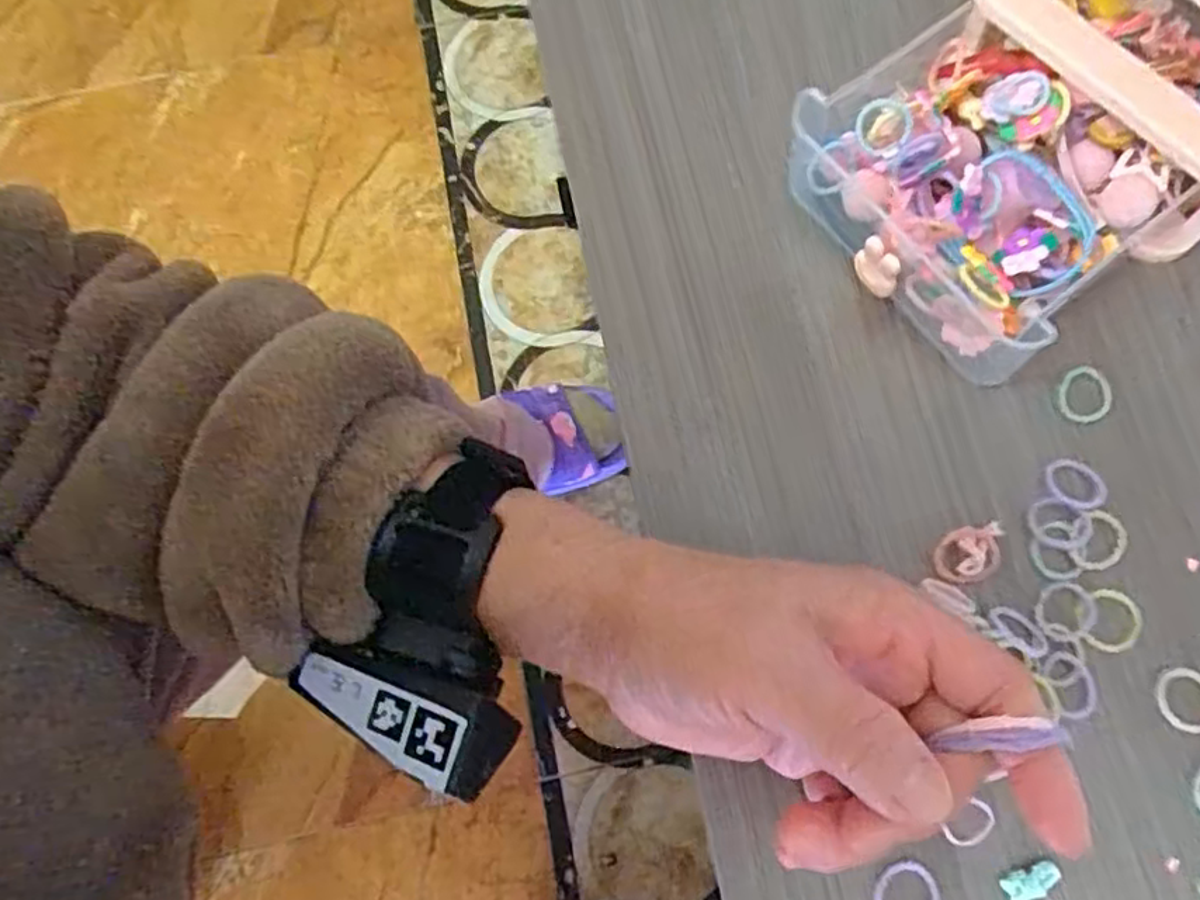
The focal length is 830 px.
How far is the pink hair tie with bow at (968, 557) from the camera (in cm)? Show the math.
Opposite edges: (932, 557), (1002, 557)
True size ≈ 2.5 cm
Apparent size = 1002 - 932 = 70 px
Depth = focal length × true size / apparent size = 830 × 2.5 / 70 = 29.6 cm
